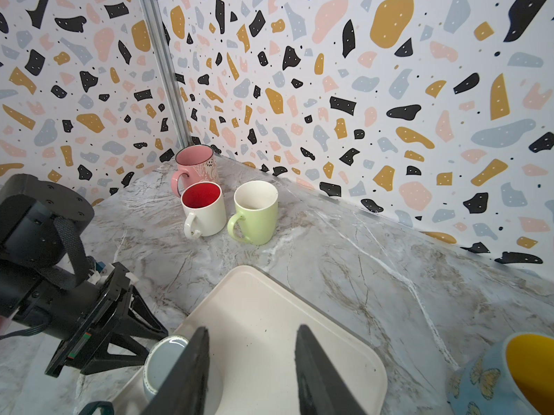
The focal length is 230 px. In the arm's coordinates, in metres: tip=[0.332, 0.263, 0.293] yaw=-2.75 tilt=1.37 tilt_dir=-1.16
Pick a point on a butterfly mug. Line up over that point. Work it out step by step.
Butterfly mug: at (530, 376)
Where the gripper would land: below the image
Offset right in the image ≈ 0.284 m
Offset up in the image ≈ 0.051 m
Image right, in the arm's axes = (cos(yaw), sin(yaw)) = (cos(-2.75), sin(-2.75)) = (-0.924, -0.382)
Image up, in the arm's axes = (-sin(yaw), cos(yaw)) = (0.382, -0.924)
Move = offset right * image right + offset up * image up = 0.284 * (-0.924, -0.382) + 0.051 * (0.382, -0.924) = (-0.243, -0.156) m
Goal = tip + move = (0.332, 0.263) + (-0.243, -0.156) = (0.089, 0.107) m
Length of the move = sqrt((-0.243)^2 + (-0.156)^2) = 0.289 m
Already lined up (within 0.02 m)? 0.289 >= 0.02, so no
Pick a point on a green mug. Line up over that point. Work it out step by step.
Green mug: at (256, 195)
Where the gripper would land: below the image
Offset right in the image ≈ -0.008 m
Offset up in the image ≈ 0.337 m
Image right, in the arm's axes = (cos(yaw), sin(yaw)) = (cos(-2.75), sin(-2.75)) = (-0.924, -0.382)
Image up, in the arm's axes = (-sin(yaw), cos(yaw)) = (0.382, -0.924)
Move = offset right * image right + offset up * image up = -0.008 * (-0.924, -0.382) + 0.337 * (0.382, -0.924) = (0.136, -0.308) m
Goal = tip + move = (0.332, 0.263) + (0.136, -0.308) = (0.468, -0.045) m
Length of the move = sqrt(0.136^2 + (-0.308)^2) = 0.337 m
Already lined up (within 0.02 m)? 0.337 >= 0.02, so no
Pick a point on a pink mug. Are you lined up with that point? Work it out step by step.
Pink mug: at (203, 169)
Where the gripper would land: below the image
Offset right in the image ≈ -0.123 m
Offset up in the image ≈ 0.400 m
Image right, in the arm's axes = (cos(yaw), sin(yaw)) = (cos(-2.75), sin(-2.75)) = (-0.924, -0.382)
Image up, in the arm's axes = (-sin(yaw), cos(yaw)) = (0.382, -0.924)
Move = offset right * image right + offset up * image up = -0.123 * (-0.924, -0.382) + 0.400 * (0.382, -0.924) = (0.266, -0.323) m
Goal = tip + move = (0.332, 0.263) + (0.266, -0.323) = (0.598, -0.060) m
Length of the move = sqrt(0.266^2 + (-0.323)^2) = 0.418 m
Lined up (within 0.02 m)? 0.418 >= 0.02, so no
